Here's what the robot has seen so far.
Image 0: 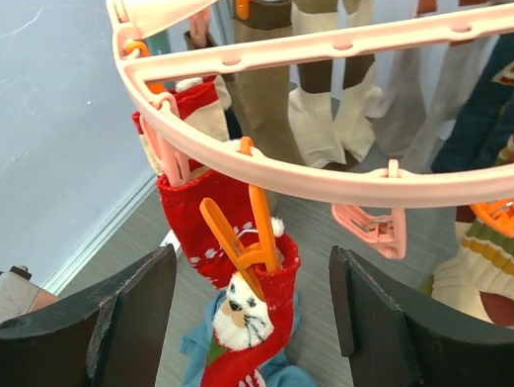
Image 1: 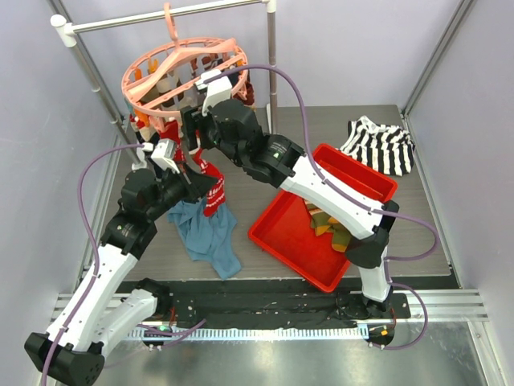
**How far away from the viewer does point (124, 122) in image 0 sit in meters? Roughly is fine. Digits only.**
0.66

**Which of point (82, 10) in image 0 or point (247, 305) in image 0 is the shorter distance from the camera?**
point (247, 305) in image 0

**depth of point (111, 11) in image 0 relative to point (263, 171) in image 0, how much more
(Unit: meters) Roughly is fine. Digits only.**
0.09

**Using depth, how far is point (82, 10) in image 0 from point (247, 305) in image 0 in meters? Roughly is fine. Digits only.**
0.50

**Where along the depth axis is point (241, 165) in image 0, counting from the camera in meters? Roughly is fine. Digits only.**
0.17

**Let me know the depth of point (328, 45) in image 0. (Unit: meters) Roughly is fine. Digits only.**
0.21

